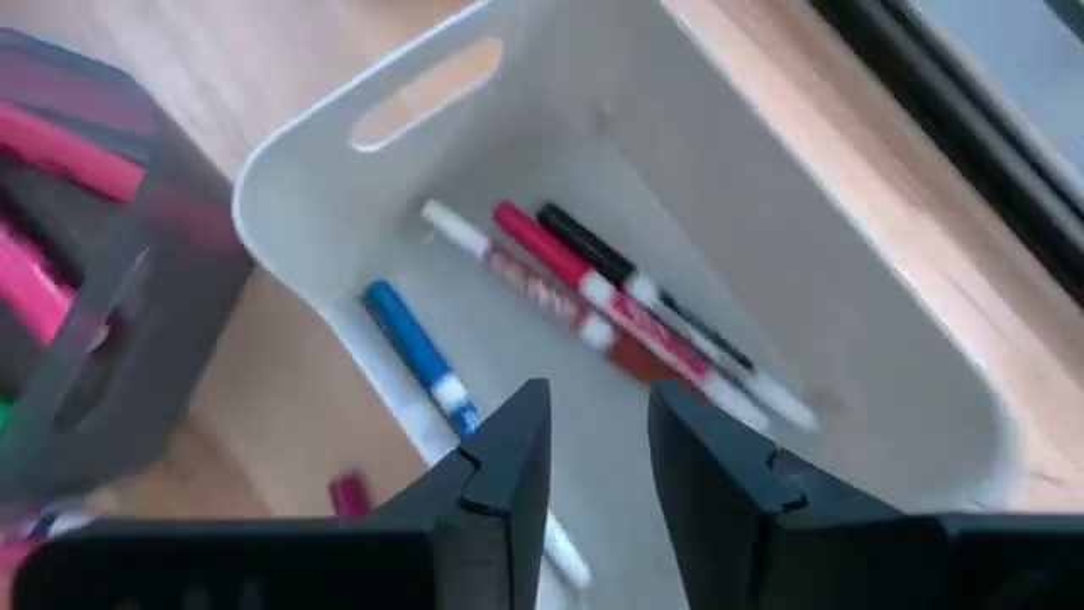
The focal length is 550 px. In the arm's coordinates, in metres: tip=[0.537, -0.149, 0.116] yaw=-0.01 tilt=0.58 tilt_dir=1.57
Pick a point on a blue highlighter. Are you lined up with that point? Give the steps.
Blue highlighter: pixel (393, 316)
Going straight down, the gripper lands at: (583, 412)
Error right in the image ≈ -0.067 m
Error up in the image ≈ 0.032 m
Image right, in the arm's axes = (cos(yaw), sin(yaw)) = (cos(-0.01), sin(-0.01)) = (1.000, -0.010)
Image up, in the arm's axes = (-sin(yaw), cos(yaw)) = (0.010, 1.000)
Move = error right · image right + error up · image up = -0.067 · (1.000, -0.010) + 0.032 · (0.010, 1.000) = (-0.067, 0.033) m
Goal = tip + move = (0.537, -0.149) + (-0.067, 0.033) = (0.470, -0.116) m
Length of the move = √((-0.067)² + 0.033²) = 0.075 m
Lined up (within 0.02 m)? 0.075 ≥ 0.02, so no
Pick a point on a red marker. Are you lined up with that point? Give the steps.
Red marker: pixel (615, 304)
Going straight down, the gripper lands at: (583, 412)
Error right in the image ≈ 0.012 m
Error up in the image ≈ 0.039 m
Image right, in the arm's axes = (cos(yaw), sin(yaw)) = (cos(-0.01), sin(-0.01)) = (1.000, -0.010)
Image up, in the arm's axes = (-sin(yaw), cos(yaw)) = (0.010, 1.000)
Move = error right · image right + error up · image up = 0.012 · (1.000, -0.010) + 0.039 · (0.010, 1.000) = (0.012, 0.039) m
Goal = tip + move = (0.537, -0.149) + (0.012, 0.039) = (0.549, -0.110) m
Length of the move = √(0.012² + 0.039²) = 0.041 m
Lined up (within 0.02 m)? 0.041 ≥ 0.02, so no
